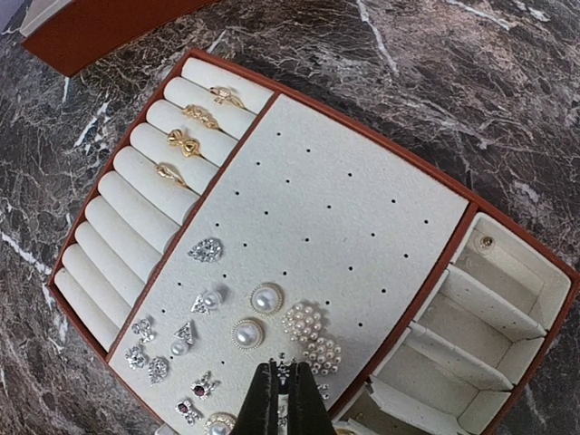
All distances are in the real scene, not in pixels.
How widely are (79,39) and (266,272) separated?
21.4 centimetres

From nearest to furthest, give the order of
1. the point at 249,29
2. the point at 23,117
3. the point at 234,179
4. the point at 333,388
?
the point at 333,388
the point at 234,179
the point at 249,29
the point at 23,117

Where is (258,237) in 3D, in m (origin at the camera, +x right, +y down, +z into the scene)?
(-0.008, 0.007, 0.116)

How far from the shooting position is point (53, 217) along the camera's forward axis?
0.18 m

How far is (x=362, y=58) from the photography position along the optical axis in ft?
0.47

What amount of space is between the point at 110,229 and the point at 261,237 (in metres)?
0.08

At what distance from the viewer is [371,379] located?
10.2 cm

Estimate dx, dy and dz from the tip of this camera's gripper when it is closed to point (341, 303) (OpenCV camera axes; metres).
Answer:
(0.021, -0.022, 0.011)

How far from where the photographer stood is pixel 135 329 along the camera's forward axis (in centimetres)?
11.8

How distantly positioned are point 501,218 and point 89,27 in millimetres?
263

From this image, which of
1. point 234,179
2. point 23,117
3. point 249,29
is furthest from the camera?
point 23,117

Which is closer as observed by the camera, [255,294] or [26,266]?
[255,294]

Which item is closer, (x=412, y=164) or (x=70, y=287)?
(x=412, y=164)

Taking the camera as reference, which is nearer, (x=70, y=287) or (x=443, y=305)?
(x=443, y=305)

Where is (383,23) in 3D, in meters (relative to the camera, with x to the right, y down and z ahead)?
(0.057, -0.109, 0.145)

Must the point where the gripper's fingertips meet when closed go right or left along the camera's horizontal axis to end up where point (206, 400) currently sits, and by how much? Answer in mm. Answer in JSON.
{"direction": "left", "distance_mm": 31}

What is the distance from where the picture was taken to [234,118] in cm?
13.0

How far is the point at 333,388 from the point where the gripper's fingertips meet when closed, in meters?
0.02

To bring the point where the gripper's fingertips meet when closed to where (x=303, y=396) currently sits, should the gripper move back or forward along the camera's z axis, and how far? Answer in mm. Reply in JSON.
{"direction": "back", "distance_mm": 23}

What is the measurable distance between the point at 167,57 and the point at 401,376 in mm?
221

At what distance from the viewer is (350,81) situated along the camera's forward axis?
143 mm

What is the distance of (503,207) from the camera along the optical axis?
0.12 meters

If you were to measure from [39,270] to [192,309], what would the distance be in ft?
0.49

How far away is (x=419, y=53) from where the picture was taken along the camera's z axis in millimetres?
137

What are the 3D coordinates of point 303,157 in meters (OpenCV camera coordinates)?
(0.008, -0.023, 0.117)

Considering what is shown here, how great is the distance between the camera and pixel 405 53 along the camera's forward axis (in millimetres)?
139

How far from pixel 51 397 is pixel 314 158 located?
237mm
